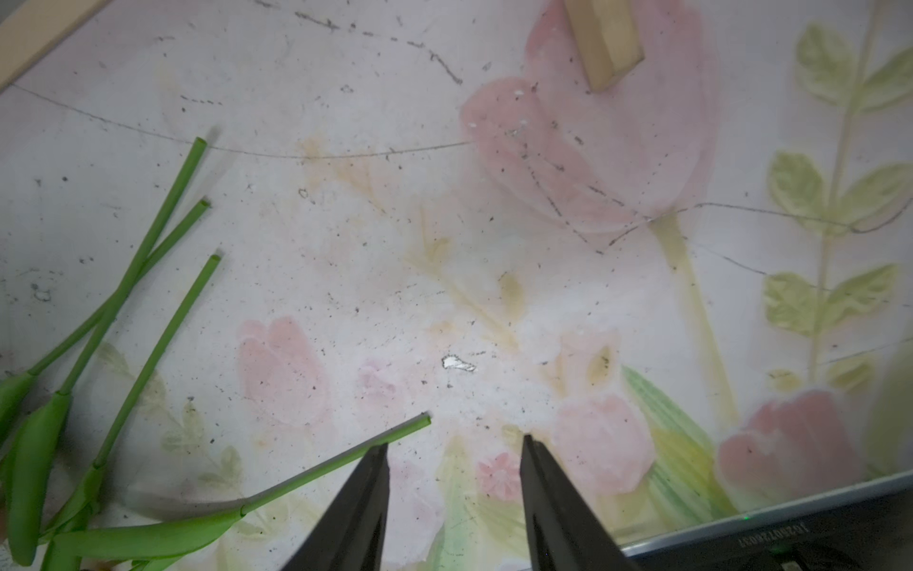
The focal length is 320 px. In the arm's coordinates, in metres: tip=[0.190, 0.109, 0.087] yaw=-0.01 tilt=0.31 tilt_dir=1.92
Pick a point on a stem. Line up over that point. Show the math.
Stem: pixel (207, 270)
Going straight down, the gripper lands at: (470, 353)
Error right in the picture ≈ -0.143 m
Error up in the picture ≈ 0.041 m
Picture right, in the arm's axes = (cos(yaw), sin(yaw)) = (cos(-0.01), sin(-0.01)) = (1.000, -0.010)
Picture up, in the arm's axes = (-sin(yaw), cos(yaw)) = (0.010, 1.000)
Move = error right × picture right + error up × picture up = -0.143 × (1.000, -0.010) + 0.041 × (0.010, 1.000) = (-0.143, 0.042) m
New position = tip + move = (0.190, 0.109) + (-0.143, 0.042) = (0.047, 0.151) m
Length of the move = √((-0.143)² + 0.042²) = 0.149 m
Lined up before the move (within 0.02 m)? 0.149 ≥ 0.02, so no
